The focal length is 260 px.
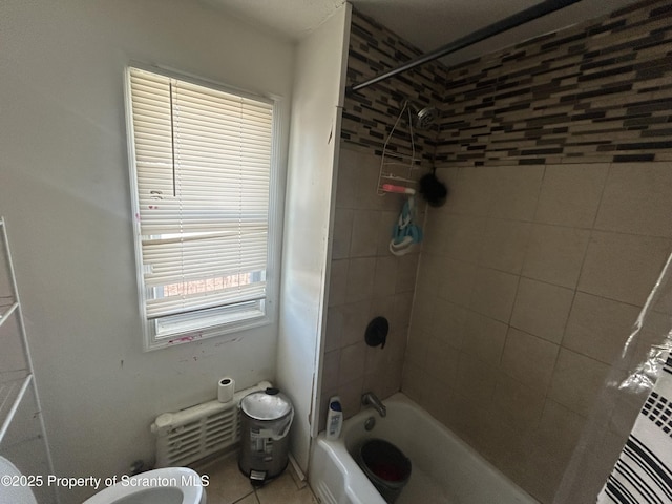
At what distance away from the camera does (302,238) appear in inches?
51.0

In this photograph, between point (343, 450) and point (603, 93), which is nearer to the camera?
point (603, 93)

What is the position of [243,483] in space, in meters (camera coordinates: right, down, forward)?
(-0.48, 1.20, 1.35)

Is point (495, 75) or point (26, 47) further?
point (495, 75)

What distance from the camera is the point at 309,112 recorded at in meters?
1.20

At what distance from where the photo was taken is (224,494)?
1.30 m

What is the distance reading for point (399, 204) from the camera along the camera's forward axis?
136cm

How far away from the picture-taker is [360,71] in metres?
1.10

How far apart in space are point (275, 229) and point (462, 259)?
101 centimetres

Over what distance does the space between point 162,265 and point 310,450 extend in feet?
3.84

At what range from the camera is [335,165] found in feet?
3.57

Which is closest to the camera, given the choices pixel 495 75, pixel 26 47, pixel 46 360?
pixel 26 47

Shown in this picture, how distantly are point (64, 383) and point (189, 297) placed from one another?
1.72 feet

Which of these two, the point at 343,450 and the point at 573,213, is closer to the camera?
the point at 573,213

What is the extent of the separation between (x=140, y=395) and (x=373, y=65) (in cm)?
182

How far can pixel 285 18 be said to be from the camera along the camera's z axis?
1096 mm

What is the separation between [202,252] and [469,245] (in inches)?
52.5

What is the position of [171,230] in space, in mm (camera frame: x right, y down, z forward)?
(-725, -95, 1151)

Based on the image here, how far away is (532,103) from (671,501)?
50.4 inches

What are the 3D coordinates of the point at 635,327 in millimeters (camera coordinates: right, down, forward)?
(590, 148, 514)

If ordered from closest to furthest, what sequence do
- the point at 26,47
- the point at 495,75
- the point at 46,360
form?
1. the point at 26,47
2. the point at 46,360
3. the point at 495,75

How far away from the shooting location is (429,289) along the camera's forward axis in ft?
4.98

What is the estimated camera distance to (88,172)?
0.95m
